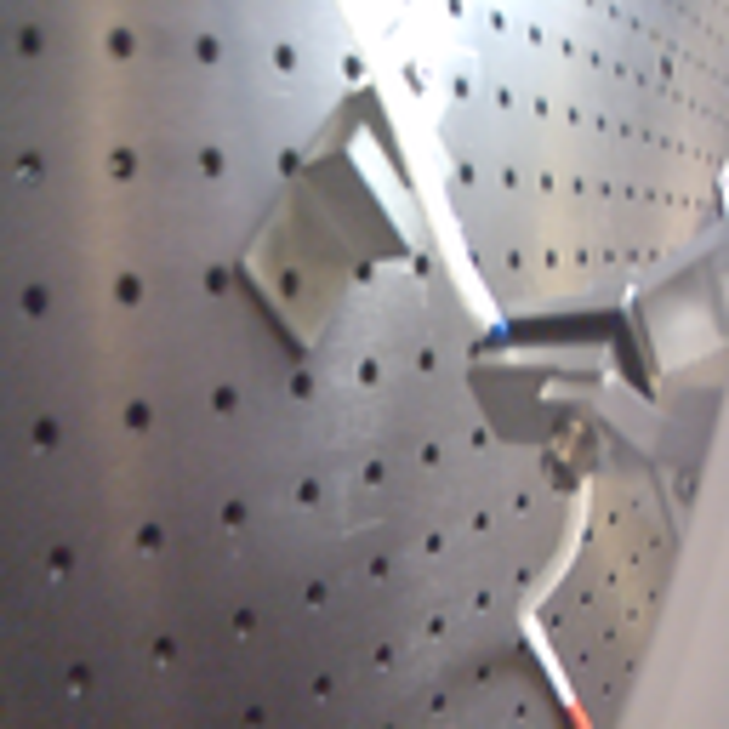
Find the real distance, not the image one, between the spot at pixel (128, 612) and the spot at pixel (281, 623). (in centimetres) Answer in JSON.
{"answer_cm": 4.8}
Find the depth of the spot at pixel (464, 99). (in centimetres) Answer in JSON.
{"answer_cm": 21.5}
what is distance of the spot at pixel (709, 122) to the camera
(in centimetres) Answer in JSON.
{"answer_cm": 36.4}
